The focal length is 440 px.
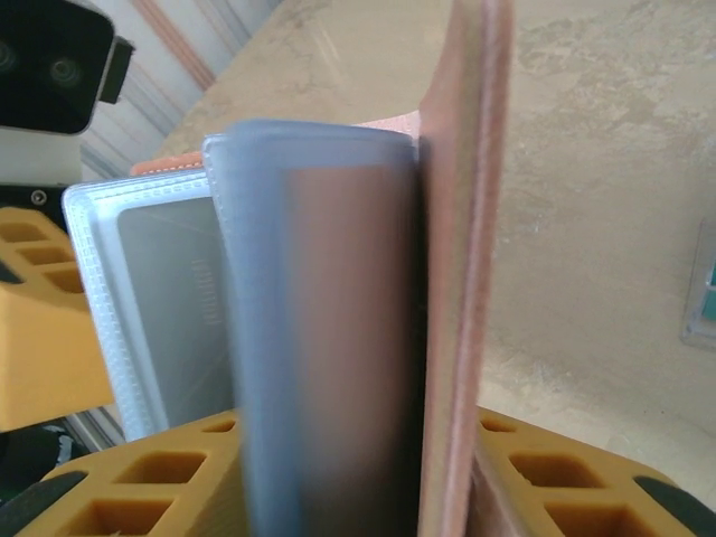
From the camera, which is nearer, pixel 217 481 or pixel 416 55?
pixel 217 481

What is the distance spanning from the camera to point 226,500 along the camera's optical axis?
2.47 inches

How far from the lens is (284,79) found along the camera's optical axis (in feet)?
2.040

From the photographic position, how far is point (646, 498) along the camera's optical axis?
0.058 metres

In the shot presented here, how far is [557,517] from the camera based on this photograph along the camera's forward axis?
58mm

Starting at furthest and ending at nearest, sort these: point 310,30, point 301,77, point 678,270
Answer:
point 310,30 > point 301,77 > point 678,270

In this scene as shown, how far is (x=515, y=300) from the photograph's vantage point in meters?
0.338

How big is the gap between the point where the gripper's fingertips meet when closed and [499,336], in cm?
25.9

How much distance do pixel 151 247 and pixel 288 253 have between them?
48 mm

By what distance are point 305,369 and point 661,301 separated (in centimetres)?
31.8

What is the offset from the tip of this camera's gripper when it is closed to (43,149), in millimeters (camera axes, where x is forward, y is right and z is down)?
(53, -106, -73)

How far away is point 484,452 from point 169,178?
8.1 centimetres

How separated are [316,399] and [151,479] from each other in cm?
3.0

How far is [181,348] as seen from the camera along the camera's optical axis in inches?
4.00

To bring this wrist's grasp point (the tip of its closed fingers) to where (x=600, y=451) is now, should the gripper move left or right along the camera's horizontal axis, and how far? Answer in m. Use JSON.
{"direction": "right", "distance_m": 0.039}

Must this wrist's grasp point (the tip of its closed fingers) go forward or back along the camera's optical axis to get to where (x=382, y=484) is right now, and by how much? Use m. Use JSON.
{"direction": "back", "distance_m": 0.019}

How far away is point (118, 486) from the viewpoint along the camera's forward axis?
0.061 metres

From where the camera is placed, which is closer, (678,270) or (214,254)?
(214,254)

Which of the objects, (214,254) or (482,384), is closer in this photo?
(214,254)

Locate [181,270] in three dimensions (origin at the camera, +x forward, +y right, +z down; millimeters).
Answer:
(98, -39, 1)

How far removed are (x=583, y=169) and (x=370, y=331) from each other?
1.204 feet

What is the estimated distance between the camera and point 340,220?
6.3 cm

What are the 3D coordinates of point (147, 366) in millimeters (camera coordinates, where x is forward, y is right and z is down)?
(99, -47, 23)

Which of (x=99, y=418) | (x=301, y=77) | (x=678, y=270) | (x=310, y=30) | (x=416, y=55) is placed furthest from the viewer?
(x=310, y=30)

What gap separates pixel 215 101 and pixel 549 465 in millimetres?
708

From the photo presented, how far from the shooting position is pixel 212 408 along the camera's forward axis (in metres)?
0.108

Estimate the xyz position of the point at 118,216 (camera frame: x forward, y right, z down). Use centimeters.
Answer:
(9.0, -4.9, -1.0)
